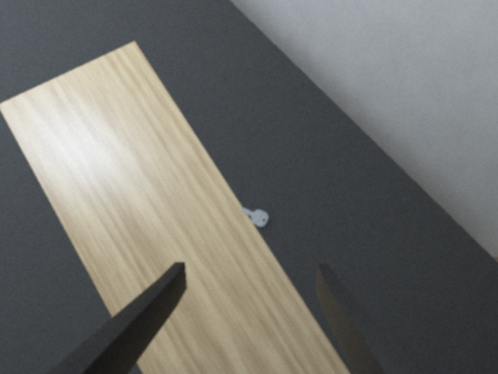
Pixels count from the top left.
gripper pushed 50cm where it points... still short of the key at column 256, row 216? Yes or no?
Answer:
No
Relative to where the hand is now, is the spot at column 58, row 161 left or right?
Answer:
left
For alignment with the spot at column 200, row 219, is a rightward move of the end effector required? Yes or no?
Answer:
No
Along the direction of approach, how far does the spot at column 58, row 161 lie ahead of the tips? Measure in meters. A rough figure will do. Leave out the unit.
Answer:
0.23
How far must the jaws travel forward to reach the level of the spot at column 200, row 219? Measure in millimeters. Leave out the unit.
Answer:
209
